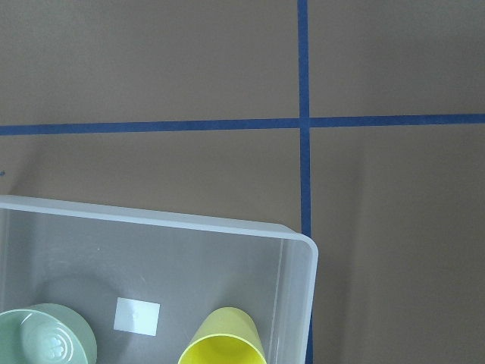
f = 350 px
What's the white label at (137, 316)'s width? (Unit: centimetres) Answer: It's about 4.5 cm across.
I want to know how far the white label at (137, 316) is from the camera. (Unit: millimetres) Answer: 368 mm from the camera.
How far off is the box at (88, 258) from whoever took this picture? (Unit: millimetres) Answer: Maybe 367 mm.
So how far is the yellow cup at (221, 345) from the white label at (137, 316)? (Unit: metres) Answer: Around 0.092 m, point to point.
